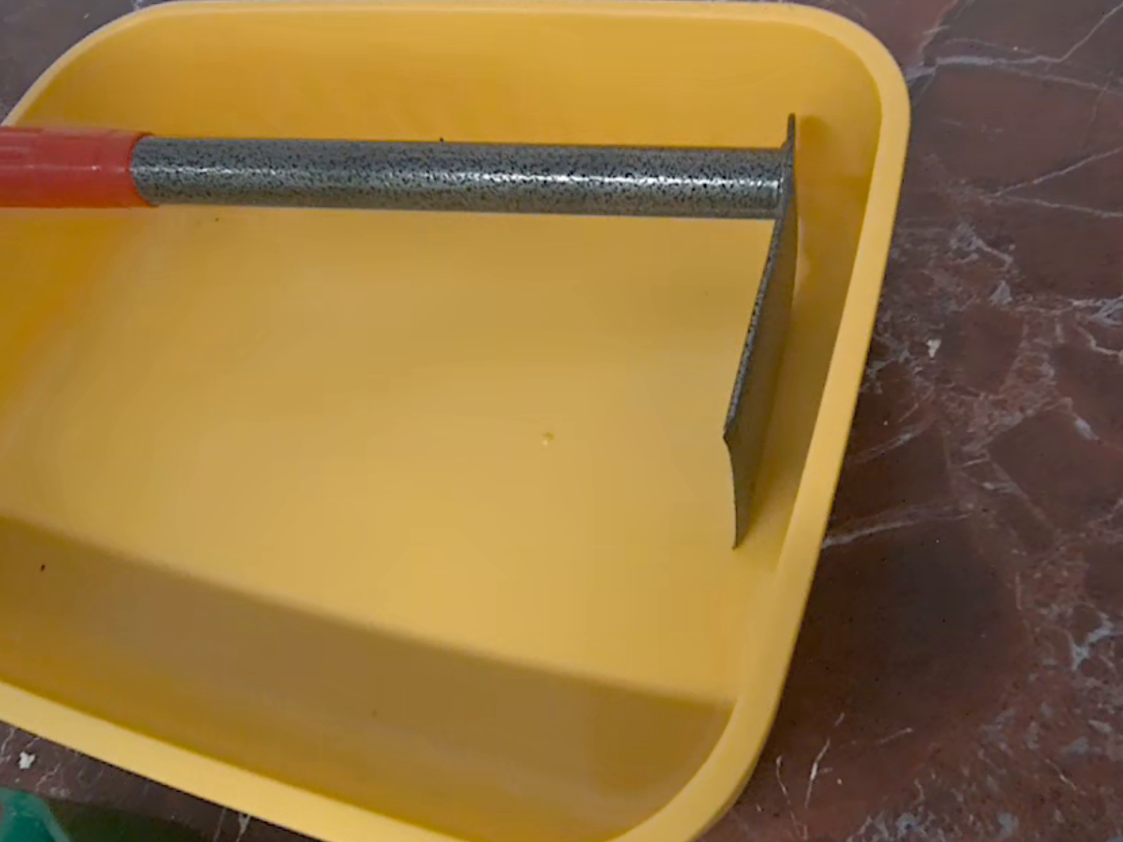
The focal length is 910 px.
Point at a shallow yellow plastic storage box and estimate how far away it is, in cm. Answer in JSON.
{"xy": [267, 497], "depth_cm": 33.3}
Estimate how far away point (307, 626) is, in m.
0.304
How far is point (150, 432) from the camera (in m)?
0.360
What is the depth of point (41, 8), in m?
0.552
